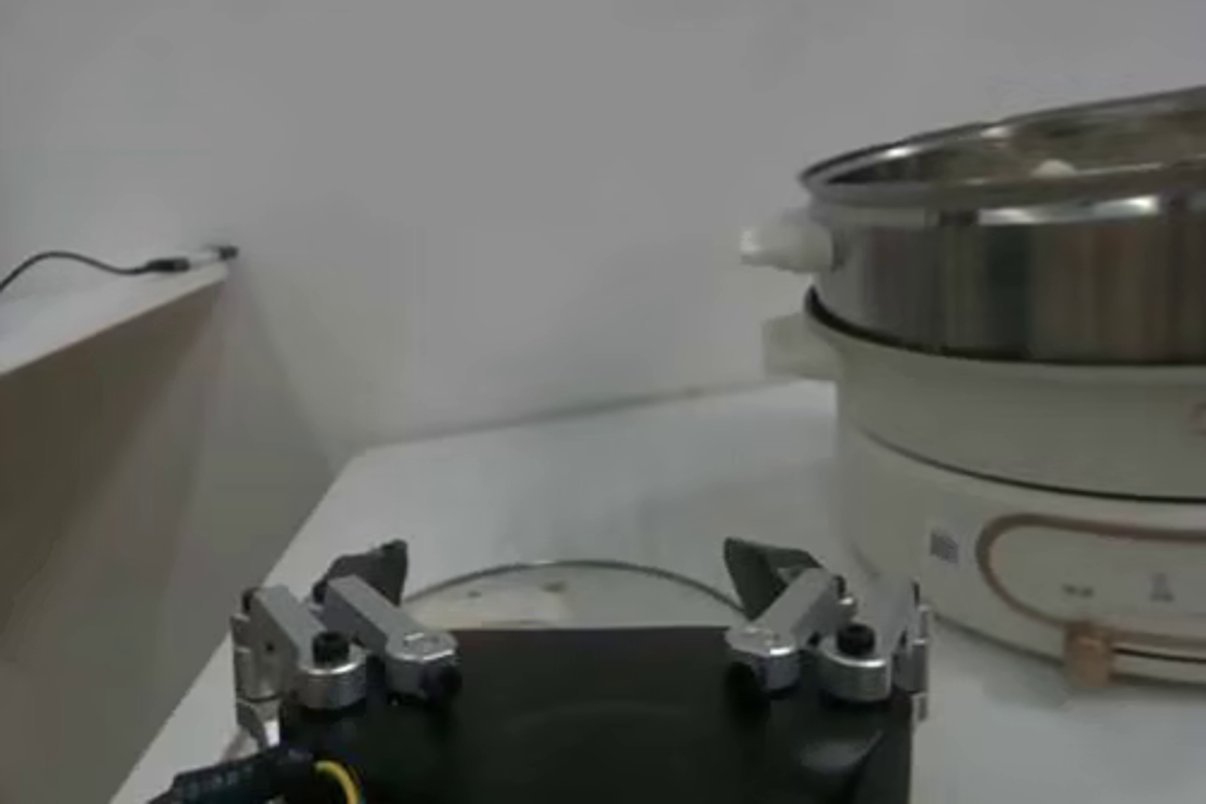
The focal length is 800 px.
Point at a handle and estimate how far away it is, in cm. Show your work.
Pixel: (790, 246)
Edges: (742, 241), (834, 241)
Size in pixels = 834 − 742 = 92 px
Real size ≈ 4.6 cm
Depth = focal length × real size ÷ size in pixels = 800 × 4.6 ÷ 92 = 40.0 cm
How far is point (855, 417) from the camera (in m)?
0.405
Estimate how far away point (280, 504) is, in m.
0.840
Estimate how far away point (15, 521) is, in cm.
87.1
